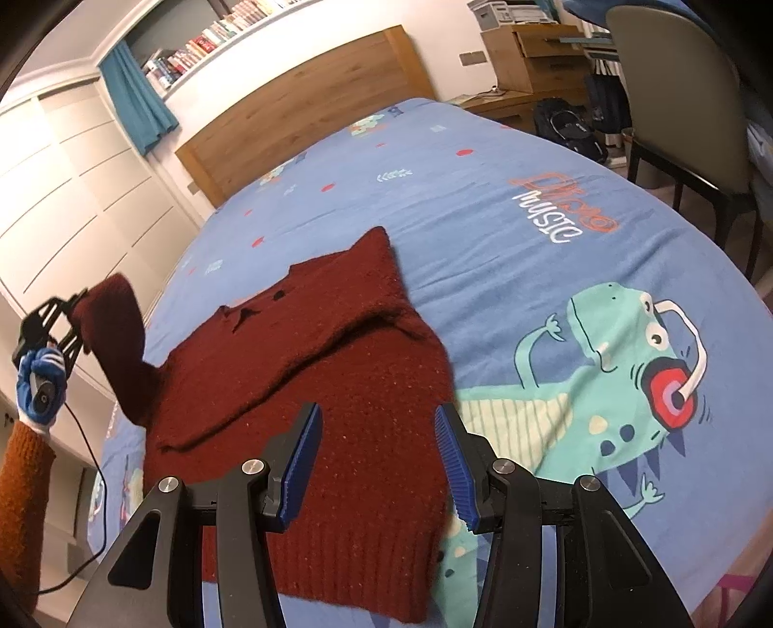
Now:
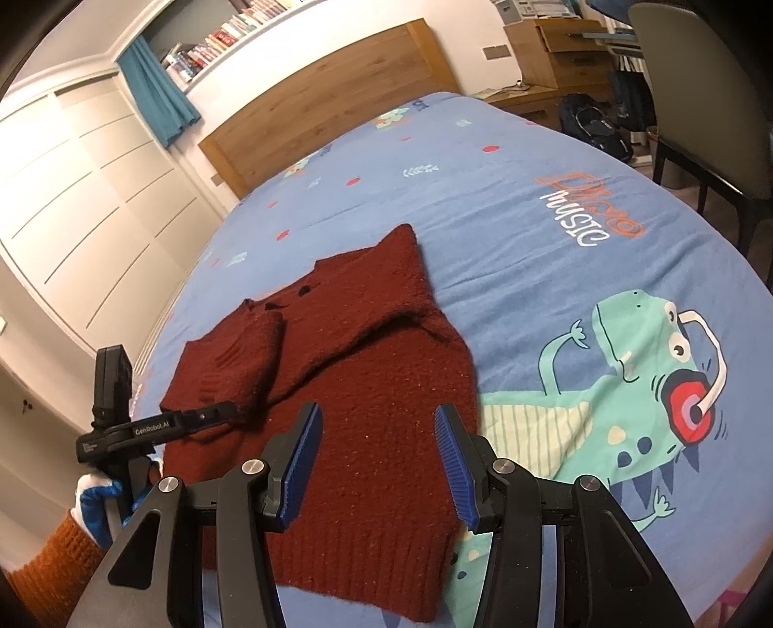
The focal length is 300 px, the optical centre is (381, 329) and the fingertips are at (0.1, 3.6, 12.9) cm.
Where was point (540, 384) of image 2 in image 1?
[517, 378]
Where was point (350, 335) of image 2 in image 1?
[325, 337]
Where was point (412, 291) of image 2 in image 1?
[386, 291]
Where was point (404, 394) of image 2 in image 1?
[380, 393]
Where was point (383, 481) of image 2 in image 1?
[363, 481]
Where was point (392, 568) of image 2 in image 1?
[377, 569]
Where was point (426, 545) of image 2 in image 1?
[411, 543]
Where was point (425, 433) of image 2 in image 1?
[403, 431]
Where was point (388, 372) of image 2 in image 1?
[363, 372]
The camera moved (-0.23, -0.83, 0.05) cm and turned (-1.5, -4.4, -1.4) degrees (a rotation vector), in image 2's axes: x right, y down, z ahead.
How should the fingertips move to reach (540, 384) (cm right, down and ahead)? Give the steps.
Same point in image 1: (517, 378)
Lens distortion: too large to triangulate
Depth by eye: about 22.4 cm
Right of the camera: about 13.4 cm
Down from the camera: about 4.6 cm
Offset = (right, down, depth) - fingertips = (13.4, 4.6, 22.4) - (0.1, 3.6, 12.9) = (13.3, 1.0, 9.5) cm
Between the fingers? no
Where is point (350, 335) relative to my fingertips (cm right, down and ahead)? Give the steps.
Same point in image 1: (325, 337)
Lens distortion: small
Corrected for the turn = (325, 337) rotated by (1.5, 4.4, 1.4) degrees = (348, 328)
Parallax in y = 328 - 335 = -7 px, too small to triangulate
Depth by eye: about 32.7 cm
Right of the camera = (x - centre x) * depth / focal length = (350 - 381) * 32.7 / 300 = -3.4 cm
Down from the camera = (y - centre y) * depth / focal length = (335 - 329) * 32.7 / 300 = 0.7 cm
Offset = (right, down, depth) - fingertips = (-3.4, 0.7, 32.7) - (0.1, 3.6, 12.9) = (-3.5, -2.9, 19.8) cm
Between the fingers? no
